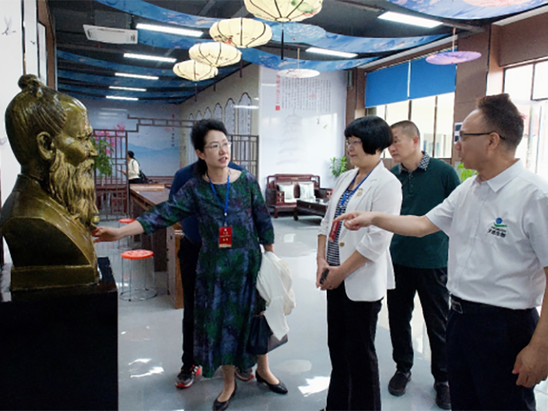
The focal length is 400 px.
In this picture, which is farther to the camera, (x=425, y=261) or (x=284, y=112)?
(x=284, y=112)

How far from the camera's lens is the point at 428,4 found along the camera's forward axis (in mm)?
4710

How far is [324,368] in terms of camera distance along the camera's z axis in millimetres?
2363

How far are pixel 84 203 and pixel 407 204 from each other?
1.59 meters

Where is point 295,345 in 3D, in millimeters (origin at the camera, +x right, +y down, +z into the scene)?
(145, 934, 2665)

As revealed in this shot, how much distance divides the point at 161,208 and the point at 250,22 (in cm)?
329

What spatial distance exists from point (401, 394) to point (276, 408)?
2.22 feet

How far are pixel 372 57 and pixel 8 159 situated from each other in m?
7.15

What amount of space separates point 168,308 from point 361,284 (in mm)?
2190

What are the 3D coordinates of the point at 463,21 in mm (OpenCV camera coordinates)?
(3029, -2942, 6339)

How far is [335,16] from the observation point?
23.8 feet

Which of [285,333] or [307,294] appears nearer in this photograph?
[285,333]

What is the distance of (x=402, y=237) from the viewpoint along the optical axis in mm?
2109

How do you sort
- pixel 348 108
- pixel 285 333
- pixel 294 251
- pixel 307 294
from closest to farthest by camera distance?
1. pixel 285 333
2. pixel 307 294
3. pixel 294 251
4. pixel 348 108

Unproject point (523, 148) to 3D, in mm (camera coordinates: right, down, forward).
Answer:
(4085, -933, 6484)

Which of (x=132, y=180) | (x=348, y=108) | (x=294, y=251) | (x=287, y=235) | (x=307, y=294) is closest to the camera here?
(x=307, y=294)

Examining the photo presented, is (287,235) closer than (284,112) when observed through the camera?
Yes

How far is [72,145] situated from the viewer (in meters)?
1.21

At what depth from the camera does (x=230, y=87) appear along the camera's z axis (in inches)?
417

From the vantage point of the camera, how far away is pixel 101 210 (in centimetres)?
944

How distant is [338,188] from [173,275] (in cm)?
217

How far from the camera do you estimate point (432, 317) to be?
2055 mm

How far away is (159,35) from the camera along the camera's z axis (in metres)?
6.77
